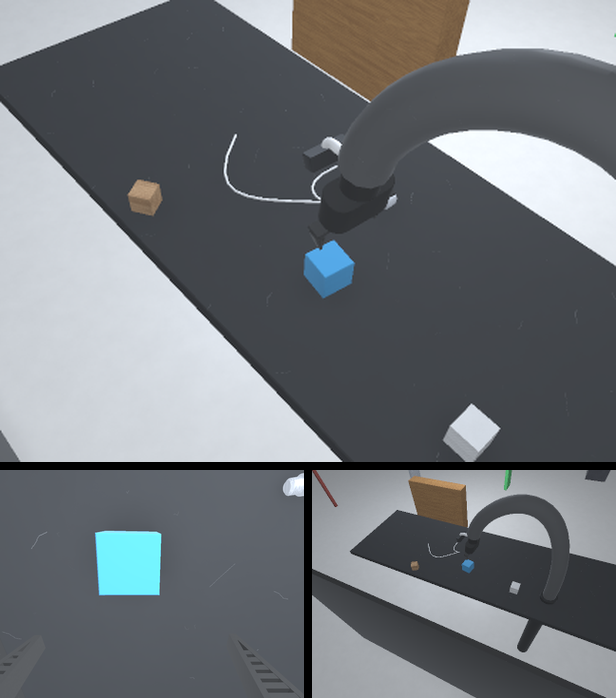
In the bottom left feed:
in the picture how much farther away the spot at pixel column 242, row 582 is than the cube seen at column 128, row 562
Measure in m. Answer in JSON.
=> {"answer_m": 0.067}
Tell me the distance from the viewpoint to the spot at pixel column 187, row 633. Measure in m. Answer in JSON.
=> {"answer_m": 0.244}
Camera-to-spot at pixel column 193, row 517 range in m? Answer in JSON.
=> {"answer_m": 0.204}
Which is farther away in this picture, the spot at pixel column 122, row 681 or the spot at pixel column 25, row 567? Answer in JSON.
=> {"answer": "spot at pixel column 122, row 681"}
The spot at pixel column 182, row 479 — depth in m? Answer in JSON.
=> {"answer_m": 0.193}
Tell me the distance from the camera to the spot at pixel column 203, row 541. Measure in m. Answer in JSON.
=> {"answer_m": 0.212}
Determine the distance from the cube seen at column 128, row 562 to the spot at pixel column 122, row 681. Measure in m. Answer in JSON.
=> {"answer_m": 0.178}
